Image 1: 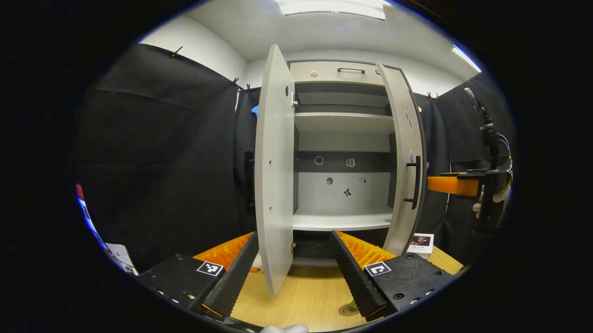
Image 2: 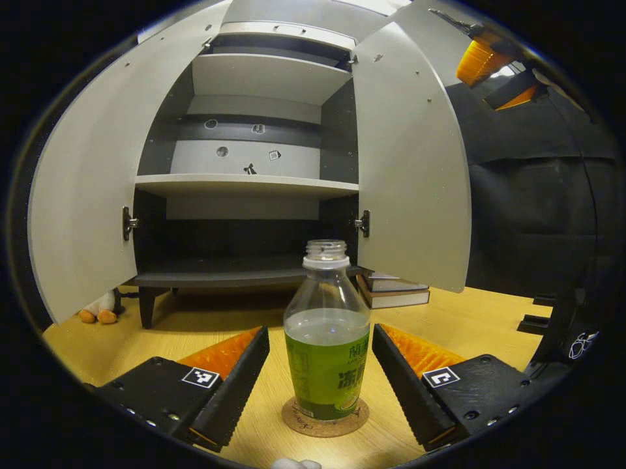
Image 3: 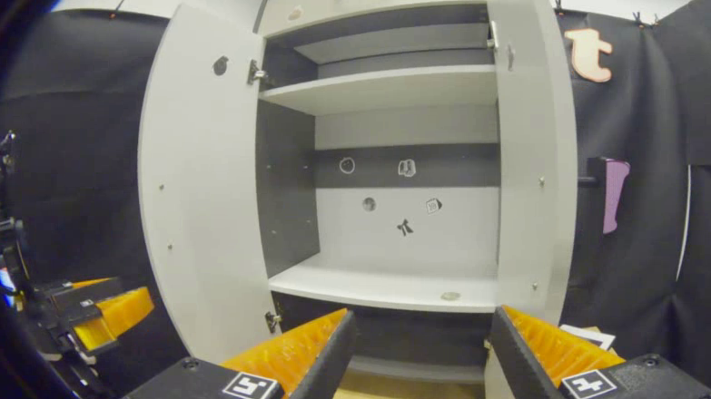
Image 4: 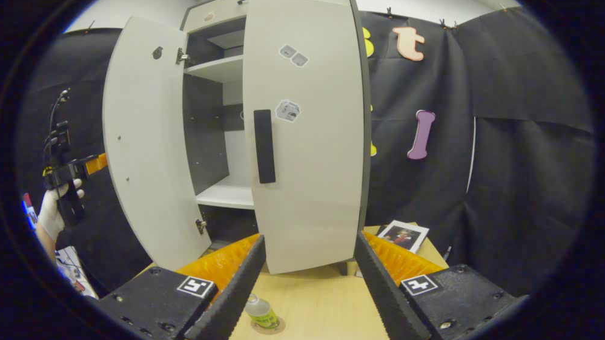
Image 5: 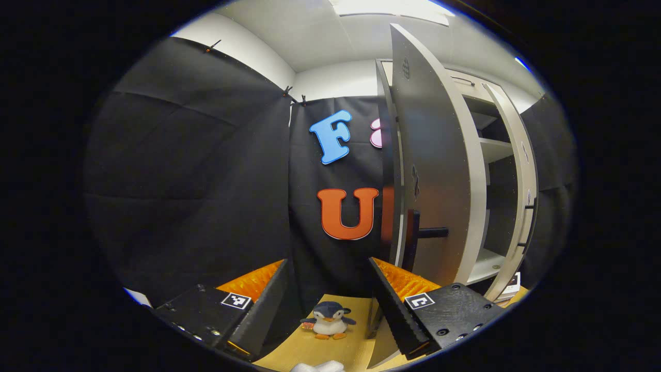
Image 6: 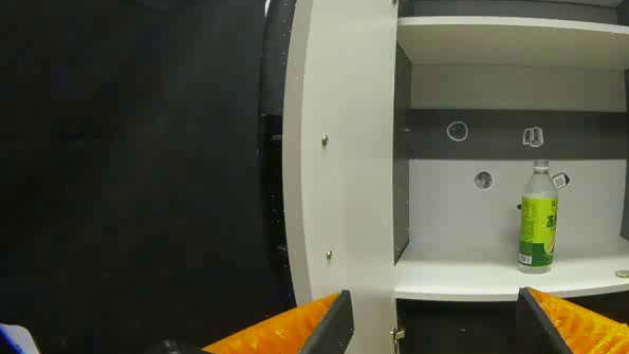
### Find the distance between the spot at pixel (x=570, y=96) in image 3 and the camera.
The depth is 0.146 metres.

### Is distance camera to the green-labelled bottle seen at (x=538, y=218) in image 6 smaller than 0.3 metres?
No

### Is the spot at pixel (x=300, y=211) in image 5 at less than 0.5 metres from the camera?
No

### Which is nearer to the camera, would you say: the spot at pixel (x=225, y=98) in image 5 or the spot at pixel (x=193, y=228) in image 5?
That would be the spot at pixel (x=193, y=228) in image 5.

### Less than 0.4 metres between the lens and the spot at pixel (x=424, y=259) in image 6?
No

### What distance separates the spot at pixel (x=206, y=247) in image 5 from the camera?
0.452 metres or so.

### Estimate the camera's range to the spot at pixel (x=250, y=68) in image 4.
0.332 metres or so.

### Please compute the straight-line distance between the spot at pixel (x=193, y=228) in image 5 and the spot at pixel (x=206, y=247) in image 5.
Best guess: 0.099 metres.

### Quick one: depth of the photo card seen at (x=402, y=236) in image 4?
The depth is 0.648 metres.

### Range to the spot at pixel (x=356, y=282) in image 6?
Around 0.313 metres.

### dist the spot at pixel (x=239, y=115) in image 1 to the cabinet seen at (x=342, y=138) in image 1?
About 0.831 metres.

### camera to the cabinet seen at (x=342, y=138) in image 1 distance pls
It's about 0.701 metres away.

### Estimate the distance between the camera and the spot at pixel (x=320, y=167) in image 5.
Looks like 0.946 metres.

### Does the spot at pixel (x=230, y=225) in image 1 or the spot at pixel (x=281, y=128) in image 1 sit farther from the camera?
The spot at pixel (x=230, y=225) in image 1 is further.

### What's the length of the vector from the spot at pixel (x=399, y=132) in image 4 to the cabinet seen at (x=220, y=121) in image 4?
That's roughly 0.839 metres.

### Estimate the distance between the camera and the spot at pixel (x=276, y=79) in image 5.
Roughly 1.296 metres from the viewpoint.

